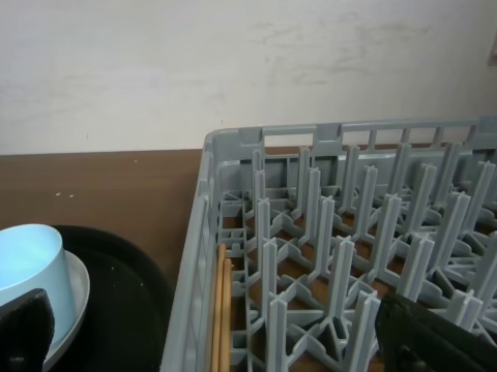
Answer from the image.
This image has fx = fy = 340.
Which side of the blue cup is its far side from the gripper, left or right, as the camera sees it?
Left.
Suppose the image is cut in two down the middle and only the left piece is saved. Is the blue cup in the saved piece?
Yes.
